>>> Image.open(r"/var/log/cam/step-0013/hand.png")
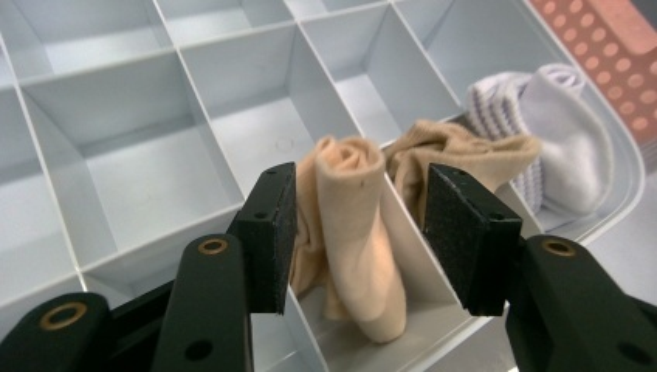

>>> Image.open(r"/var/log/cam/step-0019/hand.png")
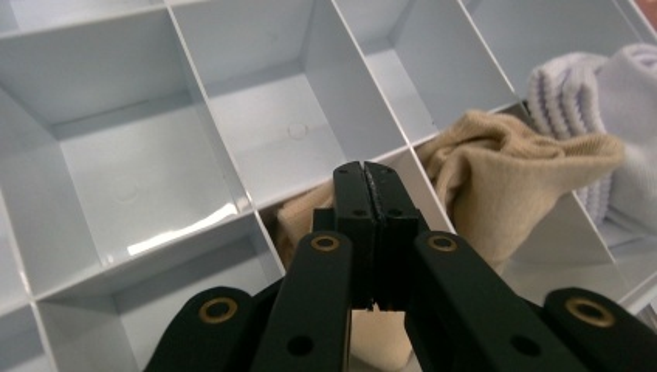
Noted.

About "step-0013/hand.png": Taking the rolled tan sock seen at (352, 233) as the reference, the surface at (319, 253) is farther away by 22 mm.
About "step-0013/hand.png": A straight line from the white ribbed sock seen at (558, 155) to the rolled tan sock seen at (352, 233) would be 113 mm long.
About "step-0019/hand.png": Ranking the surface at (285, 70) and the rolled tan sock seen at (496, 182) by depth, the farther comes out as the surface at (285, 70).
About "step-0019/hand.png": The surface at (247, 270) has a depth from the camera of 150 mm.
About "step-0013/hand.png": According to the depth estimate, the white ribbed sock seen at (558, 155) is 159 mm from the camera.
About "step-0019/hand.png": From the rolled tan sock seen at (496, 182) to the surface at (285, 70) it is 122 mm.
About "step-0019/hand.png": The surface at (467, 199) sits 128 mm from the camera.
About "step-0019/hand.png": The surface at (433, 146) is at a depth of 128 mm.
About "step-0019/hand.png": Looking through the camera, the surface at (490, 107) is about 158 mm away.
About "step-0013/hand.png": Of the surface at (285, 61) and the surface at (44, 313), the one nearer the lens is the surface at (44, 313).
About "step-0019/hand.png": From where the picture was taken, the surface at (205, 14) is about 127 mm away.
